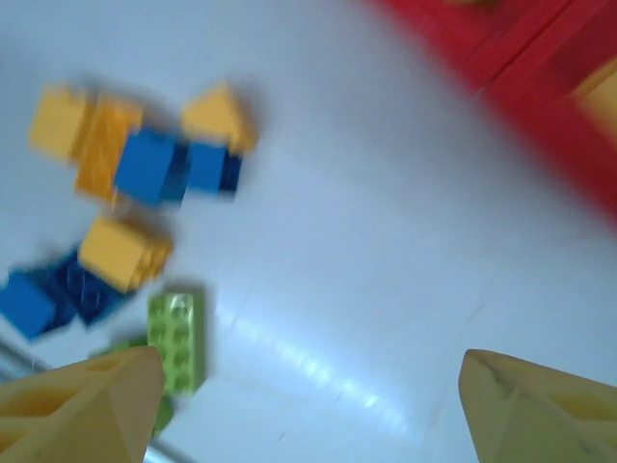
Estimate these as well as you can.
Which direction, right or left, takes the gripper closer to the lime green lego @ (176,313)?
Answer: left
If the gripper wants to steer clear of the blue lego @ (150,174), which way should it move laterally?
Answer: right
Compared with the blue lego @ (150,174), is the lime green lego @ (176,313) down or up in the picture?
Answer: down
